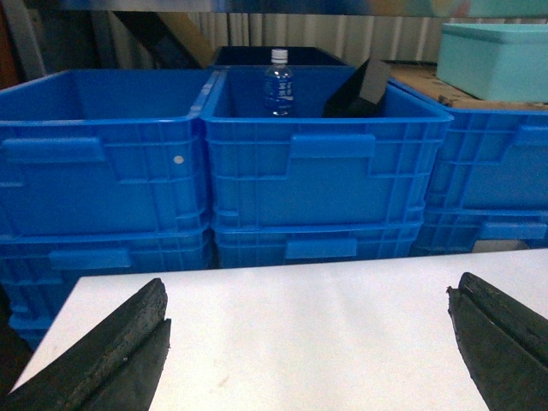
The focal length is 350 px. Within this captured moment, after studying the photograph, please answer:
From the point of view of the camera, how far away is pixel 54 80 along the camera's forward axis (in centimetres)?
64.9

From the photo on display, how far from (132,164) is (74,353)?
0.38 m

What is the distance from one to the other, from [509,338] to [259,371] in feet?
1.04

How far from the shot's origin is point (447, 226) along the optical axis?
1.827 feet

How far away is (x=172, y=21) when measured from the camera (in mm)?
1193

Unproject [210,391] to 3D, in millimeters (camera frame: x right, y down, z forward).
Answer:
(-70, 174, 335)

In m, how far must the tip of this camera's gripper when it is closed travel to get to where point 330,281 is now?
0.38

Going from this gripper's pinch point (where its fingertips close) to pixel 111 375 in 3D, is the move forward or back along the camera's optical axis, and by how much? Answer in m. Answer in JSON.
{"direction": "back", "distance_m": 0.023}

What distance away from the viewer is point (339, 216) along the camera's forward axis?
49.1cm

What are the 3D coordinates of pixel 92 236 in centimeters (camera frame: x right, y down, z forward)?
(-25.2, 3.2, 45.8)

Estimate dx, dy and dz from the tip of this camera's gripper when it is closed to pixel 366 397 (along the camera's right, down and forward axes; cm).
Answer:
(7.2, 15.6, 23.2)

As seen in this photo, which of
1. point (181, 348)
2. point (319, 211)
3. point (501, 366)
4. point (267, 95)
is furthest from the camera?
point (267, 95)

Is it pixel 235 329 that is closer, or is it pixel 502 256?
pixel 235 329

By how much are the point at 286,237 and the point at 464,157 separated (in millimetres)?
285

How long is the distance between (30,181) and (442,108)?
0.54 meters

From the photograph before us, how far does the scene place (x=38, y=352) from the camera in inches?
14.70

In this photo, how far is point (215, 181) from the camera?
0.45 m

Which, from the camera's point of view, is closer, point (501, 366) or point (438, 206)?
point (501, 366)

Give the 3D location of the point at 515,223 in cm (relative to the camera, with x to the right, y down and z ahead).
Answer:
(37.4, 1.6, 55.6)

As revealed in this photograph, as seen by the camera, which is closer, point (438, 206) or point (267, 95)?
point (438, 206)

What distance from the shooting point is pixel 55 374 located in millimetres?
69

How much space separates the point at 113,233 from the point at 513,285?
0.55 metres

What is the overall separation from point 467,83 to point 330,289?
0.43m

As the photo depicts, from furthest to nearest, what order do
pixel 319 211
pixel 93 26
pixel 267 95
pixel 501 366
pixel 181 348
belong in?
pixel 93 26
pixel 267 95
pixel 319 211
pixel 181 348
pixel 501 366

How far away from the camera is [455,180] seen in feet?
1.72

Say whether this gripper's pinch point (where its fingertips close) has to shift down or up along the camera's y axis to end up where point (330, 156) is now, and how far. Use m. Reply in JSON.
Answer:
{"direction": "up", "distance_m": 0.092}

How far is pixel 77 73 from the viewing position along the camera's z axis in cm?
72.2
